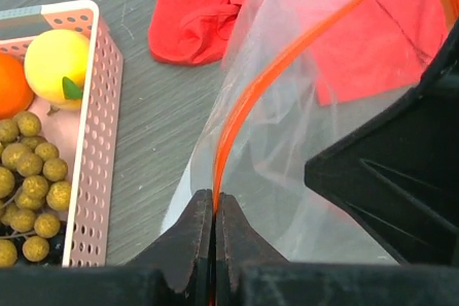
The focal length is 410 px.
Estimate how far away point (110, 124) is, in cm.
41.8
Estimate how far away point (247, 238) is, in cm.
9.9
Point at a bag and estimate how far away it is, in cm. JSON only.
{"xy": [334, 37], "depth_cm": 39.9}
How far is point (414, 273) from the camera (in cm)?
3.5
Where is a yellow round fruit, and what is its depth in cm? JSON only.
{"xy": [58, 55], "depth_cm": 38.5}
